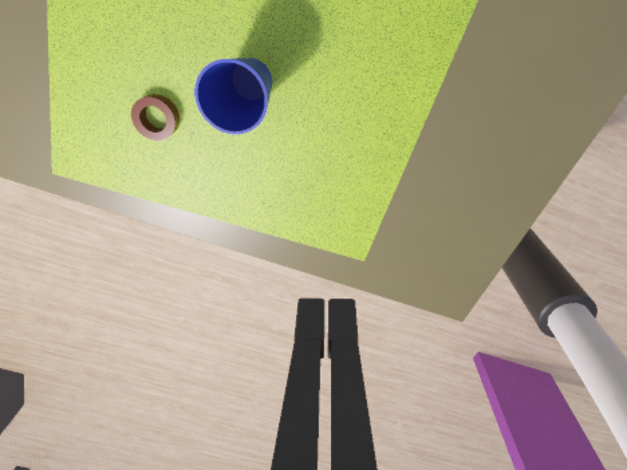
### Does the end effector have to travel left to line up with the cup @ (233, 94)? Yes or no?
Yes.

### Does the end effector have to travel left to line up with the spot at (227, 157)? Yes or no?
Yes.

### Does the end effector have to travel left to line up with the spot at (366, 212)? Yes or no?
No.

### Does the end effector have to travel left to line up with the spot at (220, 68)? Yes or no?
Yes.

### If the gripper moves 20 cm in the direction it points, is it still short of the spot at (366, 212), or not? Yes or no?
Yes.

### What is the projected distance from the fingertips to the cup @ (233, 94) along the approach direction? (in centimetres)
38.5 cm.

